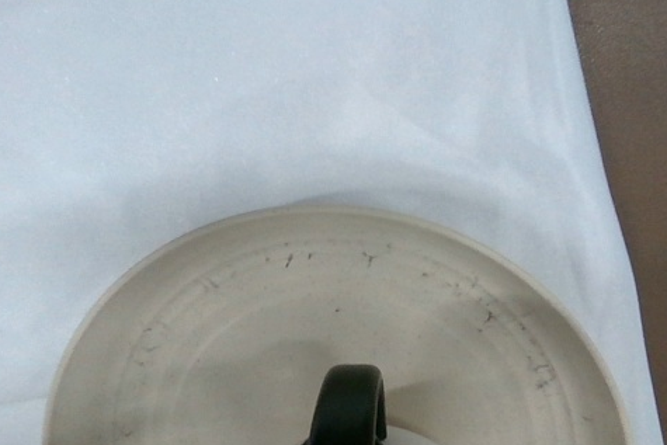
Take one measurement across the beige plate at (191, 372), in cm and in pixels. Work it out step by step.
True size ≈ 21.2 cm
Edges: (63, 363), (602, 371)
Size in pixels = √((602 - 63)² + (371 - 363)²) = 539 px
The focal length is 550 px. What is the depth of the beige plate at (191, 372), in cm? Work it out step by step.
Depth = focal length · true size / size in pixels = 550 · 21.2 / 539 = 21.6 cm
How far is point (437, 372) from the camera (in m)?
0.220
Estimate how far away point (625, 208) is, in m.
0.213
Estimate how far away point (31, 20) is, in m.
0.204
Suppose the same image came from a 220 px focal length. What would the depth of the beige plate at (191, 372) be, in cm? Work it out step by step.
Depth = focal length · true size / size in pixels = 220 · 21.2 / 539 = 8.7 cm
